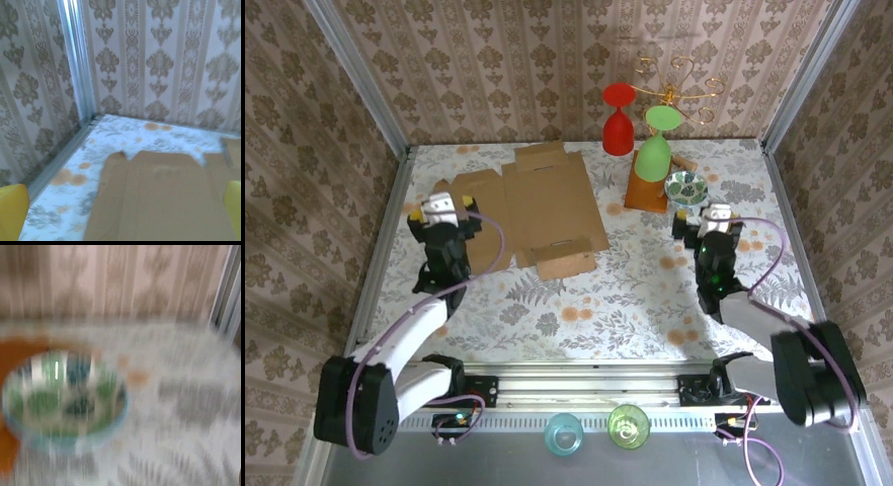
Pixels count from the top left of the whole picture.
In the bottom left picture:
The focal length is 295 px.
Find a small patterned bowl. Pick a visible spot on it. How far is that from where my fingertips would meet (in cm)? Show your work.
Where the fingertips would meet: at (94, 469), depth ≈ 9.3 cm
Small patterned bowl: at (65, 399), depth ≈ 33.7 cm
Ahead = object depth - fingertip depth = 33.7 - 9.3 = 24.4 cm
Right of the fingertips ≈ -3.1 cm
Down from the fingertips ≈ 1.2 cm
Distance = sqrt(ahead^2 + right^2 + down^2) = sqrt(24.4^2 + (-3.1)^2 + 1.2^2) = 24.6 cm
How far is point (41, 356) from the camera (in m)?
0.40
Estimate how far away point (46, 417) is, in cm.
31.7
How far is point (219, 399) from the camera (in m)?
0.37
